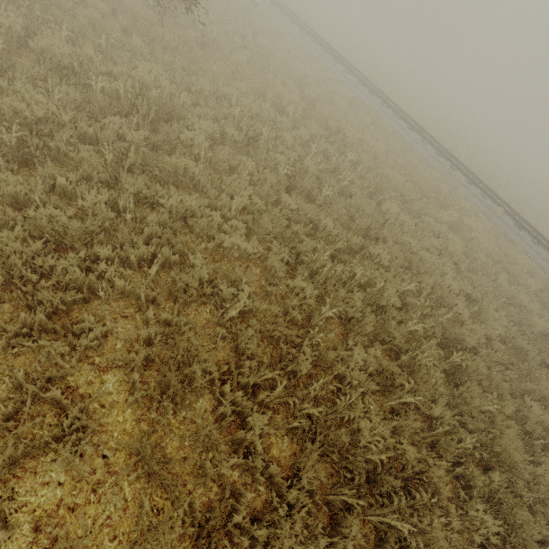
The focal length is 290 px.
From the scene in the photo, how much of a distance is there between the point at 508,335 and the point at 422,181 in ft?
23.5

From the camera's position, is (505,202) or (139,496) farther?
(505,202)

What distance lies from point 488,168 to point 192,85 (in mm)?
24910

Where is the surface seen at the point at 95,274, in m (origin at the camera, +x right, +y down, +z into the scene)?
(-2.22, 0.00, 3.55)

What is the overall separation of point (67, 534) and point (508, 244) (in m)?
16.2

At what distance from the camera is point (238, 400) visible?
347cm

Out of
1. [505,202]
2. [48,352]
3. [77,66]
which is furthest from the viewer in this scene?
[505,202]

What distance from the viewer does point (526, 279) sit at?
11.5m

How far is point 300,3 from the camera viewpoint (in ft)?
98.9

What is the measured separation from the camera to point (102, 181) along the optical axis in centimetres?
458

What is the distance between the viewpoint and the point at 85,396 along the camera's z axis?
3003 millimetres

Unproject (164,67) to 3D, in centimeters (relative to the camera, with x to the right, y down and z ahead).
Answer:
(-284, -531, 742)

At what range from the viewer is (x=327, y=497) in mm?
3508

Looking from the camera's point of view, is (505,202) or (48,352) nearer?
(48,352)

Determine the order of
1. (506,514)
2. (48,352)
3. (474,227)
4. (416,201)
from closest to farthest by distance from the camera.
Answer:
(48,352) < (506,514) < (416,201) < (474,227)

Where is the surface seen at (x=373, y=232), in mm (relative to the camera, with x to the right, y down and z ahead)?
(2497, -1047, 7303)

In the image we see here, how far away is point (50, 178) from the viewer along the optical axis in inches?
165

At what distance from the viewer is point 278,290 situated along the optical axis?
5252 millimetres

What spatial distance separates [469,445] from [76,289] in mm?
6059

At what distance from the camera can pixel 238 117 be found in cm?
741

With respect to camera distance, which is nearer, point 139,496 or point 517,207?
point 139,496
